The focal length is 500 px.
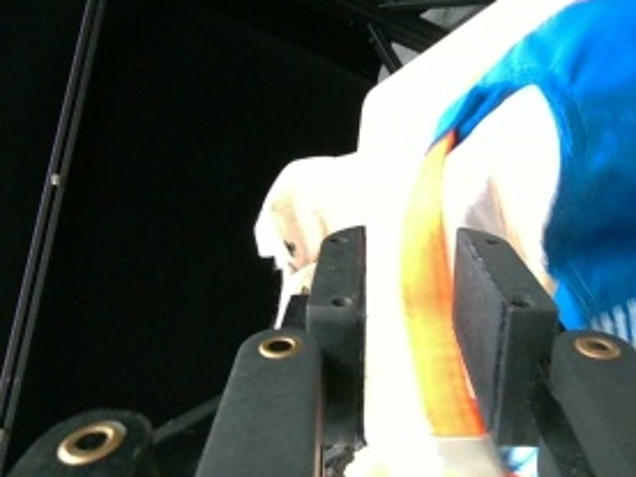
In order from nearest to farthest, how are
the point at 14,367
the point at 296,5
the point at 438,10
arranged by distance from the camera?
the point at 14,367, the point at 296,5, the point at 438,10

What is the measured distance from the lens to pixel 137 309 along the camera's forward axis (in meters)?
1.154

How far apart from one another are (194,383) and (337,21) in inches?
42.89

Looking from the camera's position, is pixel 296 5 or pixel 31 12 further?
pixel 296 5

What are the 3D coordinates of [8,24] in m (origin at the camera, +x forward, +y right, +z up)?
(1.129, -0.654, 0.456)

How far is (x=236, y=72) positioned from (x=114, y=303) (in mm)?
648

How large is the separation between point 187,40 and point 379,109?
30.99 inches

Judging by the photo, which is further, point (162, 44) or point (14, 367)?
point (162, 44)

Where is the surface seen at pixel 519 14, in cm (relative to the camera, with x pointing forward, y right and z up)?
(46.5, 19.5, 21.6)

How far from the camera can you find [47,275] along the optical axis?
109.2 centimetres

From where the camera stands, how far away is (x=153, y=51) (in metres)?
1.249

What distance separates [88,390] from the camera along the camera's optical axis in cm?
109.7

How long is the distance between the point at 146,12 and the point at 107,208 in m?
0.492

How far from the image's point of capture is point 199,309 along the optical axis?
1.208 m

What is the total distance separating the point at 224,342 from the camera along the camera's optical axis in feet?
4.013

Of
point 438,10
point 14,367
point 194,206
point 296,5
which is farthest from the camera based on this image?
point 438,10

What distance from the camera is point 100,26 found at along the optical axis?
1191mm

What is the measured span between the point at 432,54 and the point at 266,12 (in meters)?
0.939

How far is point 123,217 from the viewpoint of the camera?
3.831 ft

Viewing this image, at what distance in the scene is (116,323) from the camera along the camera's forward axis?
3.718ft

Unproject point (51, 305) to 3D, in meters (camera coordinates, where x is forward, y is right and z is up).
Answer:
(1.089, -0.544, -0.138)

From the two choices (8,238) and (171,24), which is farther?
(171,24)

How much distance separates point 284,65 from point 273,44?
62mm
